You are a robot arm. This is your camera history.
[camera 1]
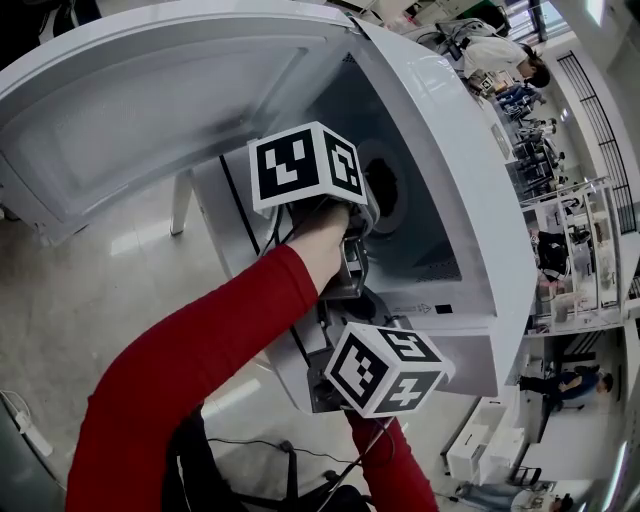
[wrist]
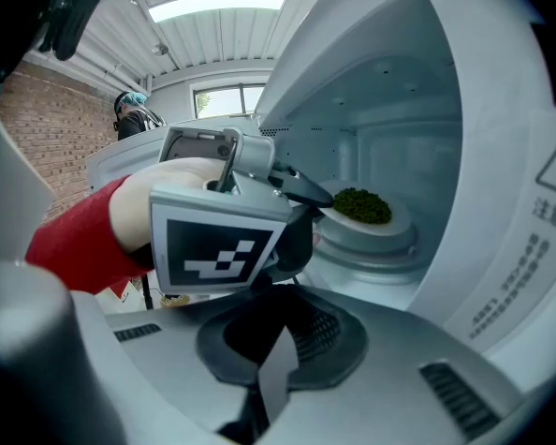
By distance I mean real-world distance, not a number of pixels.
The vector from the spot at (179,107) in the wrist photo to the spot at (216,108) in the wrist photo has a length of 1.9 feet.
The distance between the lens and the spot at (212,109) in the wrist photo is 5.7 feet.
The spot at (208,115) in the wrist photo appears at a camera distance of 5.8 feet.
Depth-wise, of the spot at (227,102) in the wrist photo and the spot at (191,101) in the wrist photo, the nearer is the spot at (191,101) in the wrist photo.
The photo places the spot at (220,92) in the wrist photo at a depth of 5.4 feet.
